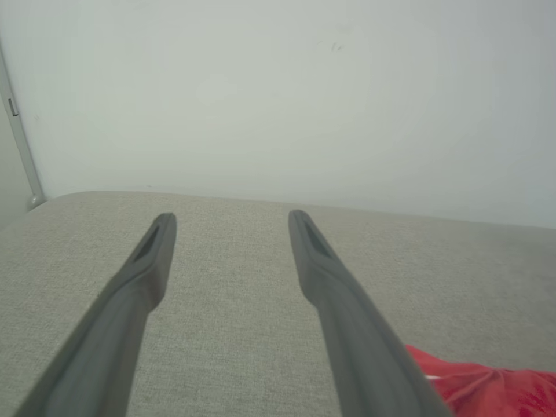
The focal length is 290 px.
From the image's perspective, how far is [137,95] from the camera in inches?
21.57

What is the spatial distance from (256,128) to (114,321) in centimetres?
56.5

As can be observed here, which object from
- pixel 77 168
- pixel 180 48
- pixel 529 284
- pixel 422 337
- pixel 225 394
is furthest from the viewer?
pixel 77 168

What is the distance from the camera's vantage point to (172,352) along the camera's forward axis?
22.3 centimetres

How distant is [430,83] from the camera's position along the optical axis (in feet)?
1.846

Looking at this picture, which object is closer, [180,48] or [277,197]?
[180,48]

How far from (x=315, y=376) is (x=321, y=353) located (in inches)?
0.82

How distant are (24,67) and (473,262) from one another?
855 mm

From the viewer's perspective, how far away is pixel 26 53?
492 millimetres

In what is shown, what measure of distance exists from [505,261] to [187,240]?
41.7 cm

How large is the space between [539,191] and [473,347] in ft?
1.996

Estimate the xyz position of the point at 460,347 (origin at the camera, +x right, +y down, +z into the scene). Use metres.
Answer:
(0.161, 0.123, 0.267)

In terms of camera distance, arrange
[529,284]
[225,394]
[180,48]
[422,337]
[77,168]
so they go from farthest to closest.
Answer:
1. [77,168]
2. [180,48]
3. [529,284]
4. [422,337]
5. [225,394]

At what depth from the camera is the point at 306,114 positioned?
0.581 meters

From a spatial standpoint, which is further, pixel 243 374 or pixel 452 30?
pixel 452 30

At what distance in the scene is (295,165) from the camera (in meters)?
0.633

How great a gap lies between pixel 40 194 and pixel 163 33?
50.2 centimetres

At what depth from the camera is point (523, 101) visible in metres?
0.585

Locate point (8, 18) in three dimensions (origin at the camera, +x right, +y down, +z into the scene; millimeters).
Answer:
(-516, -367, 456)

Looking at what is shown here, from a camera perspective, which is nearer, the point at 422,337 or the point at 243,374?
the point at 243,374

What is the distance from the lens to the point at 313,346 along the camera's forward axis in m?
0.248

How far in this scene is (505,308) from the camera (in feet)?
1.037

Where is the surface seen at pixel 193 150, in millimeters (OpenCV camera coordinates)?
(-187, -128, 610)
